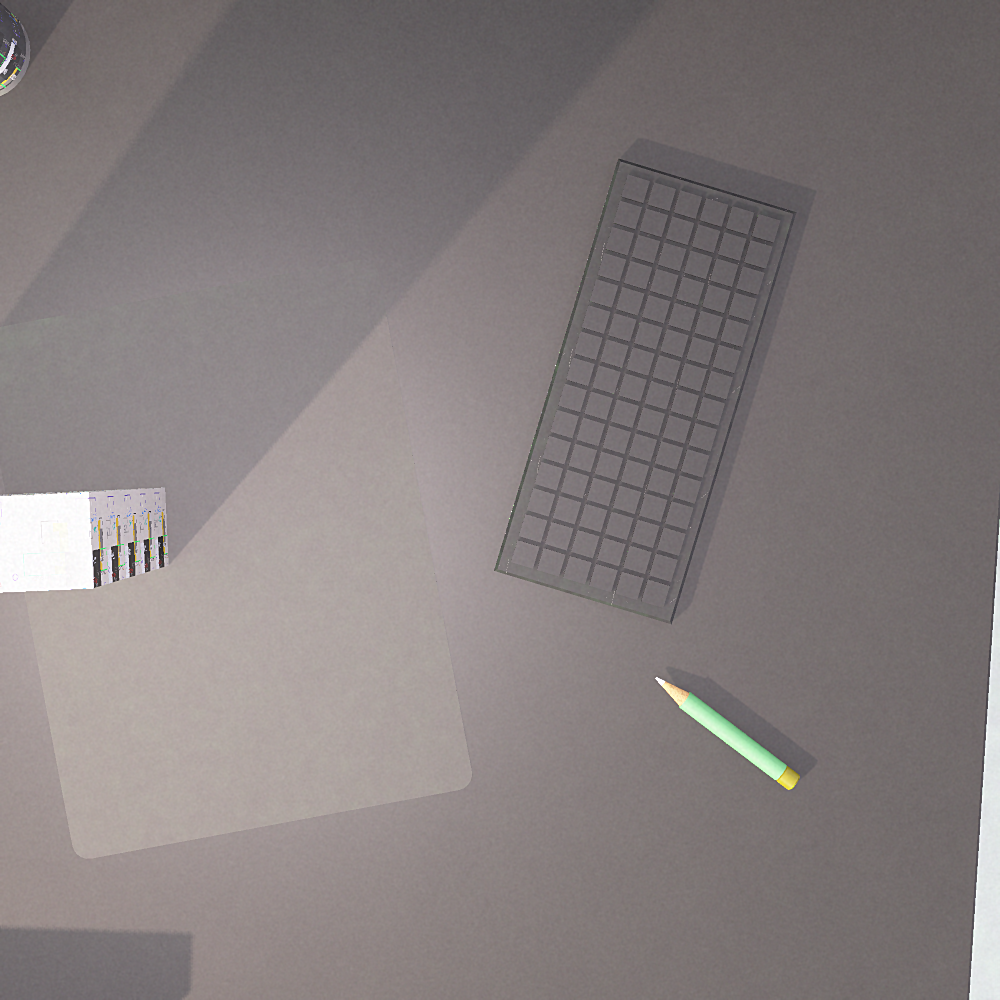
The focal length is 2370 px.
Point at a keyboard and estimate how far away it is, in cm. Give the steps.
Position in the image: (645, 391)
Edges: (582, 597), (707, 185)
Size in the image = √((707 - 582)² + (597 - 185)²) = 431 px
Physical size ≈ 30.1 cm
Distance = focal length × physical size / size in the image = 2370 × 30.1 / 431 = 165.5 cm
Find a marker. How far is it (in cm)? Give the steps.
Position in the image: (732, 736)
Edges: (656, 677), (795, 783)
Size in the image = √((795 - 656)² + (783 - 677)²) = 175 px
Physical size ≈ 12.2 cm
Distance = focal length × physical size / size in the image = 2370 × 12.2 / 175 = 165.2 cm
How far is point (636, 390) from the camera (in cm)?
165.5
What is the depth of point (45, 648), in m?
1.67
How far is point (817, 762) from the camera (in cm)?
167.6
